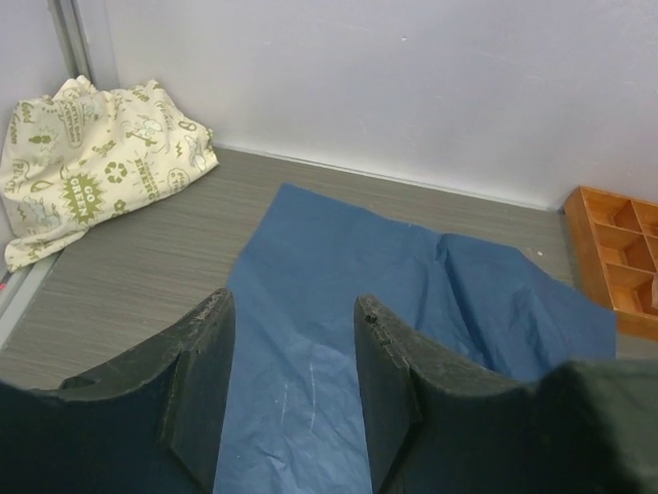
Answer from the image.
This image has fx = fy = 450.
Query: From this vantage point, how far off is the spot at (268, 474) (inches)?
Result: about 17.8 inches
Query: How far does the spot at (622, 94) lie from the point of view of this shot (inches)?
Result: about 26.4 inches
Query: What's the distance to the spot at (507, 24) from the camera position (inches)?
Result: about 24.0 inches
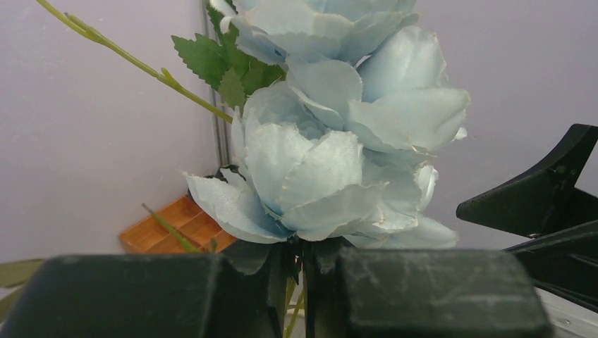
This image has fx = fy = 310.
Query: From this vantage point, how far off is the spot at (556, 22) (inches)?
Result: about 16.5 inches
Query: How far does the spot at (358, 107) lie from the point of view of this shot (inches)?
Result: about 3.6 inches
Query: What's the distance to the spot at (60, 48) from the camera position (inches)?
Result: about 18.6 inches
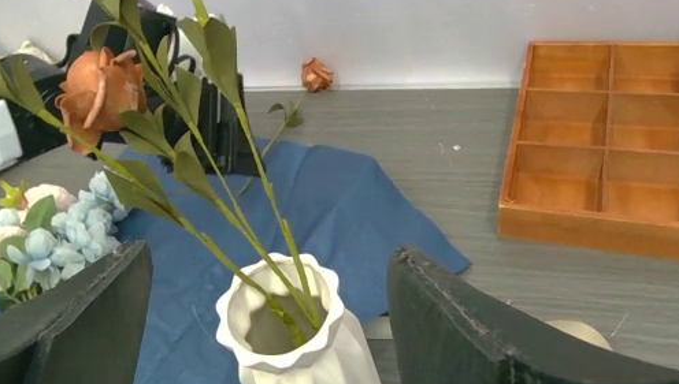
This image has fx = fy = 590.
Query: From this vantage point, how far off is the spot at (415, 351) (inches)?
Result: about 4.8 inches
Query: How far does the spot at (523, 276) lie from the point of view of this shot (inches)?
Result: about 22.6 inches
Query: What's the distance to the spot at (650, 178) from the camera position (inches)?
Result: about 23.7 inches
